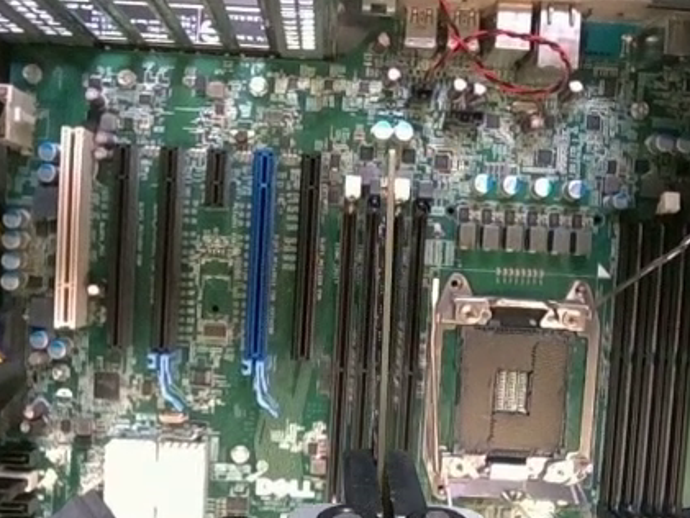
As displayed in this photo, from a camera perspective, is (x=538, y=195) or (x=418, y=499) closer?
(x=418, y=499)

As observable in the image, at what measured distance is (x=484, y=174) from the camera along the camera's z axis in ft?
0.926

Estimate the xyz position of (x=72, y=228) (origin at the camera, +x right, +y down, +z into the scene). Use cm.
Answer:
(-11.4, -1.3, 26.6)

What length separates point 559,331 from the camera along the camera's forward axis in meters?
0.290

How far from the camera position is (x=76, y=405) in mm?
281

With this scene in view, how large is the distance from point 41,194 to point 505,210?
20.2cm

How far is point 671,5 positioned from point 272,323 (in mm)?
207

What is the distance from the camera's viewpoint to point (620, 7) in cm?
26.4

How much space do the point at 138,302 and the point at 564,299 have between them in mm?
190

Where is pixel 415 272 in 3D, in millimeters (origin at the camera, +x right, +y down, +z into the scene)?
(31, 6, 285)

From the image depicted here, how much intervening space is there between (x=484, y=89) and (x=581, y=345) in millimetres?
121

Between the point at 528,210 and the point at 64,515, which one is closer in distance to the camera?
the point at 64,515

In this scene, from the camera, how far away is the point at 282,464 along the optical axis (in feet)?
0.936

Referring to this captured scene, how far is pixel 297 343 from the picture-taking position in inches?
10.93

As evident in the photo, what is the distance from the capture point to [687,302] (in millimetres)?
292

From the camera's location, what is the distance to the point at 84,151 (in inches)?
10.52

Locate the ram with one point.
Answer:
[387, 330]

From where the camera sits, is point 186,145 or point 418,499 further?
point 186,145
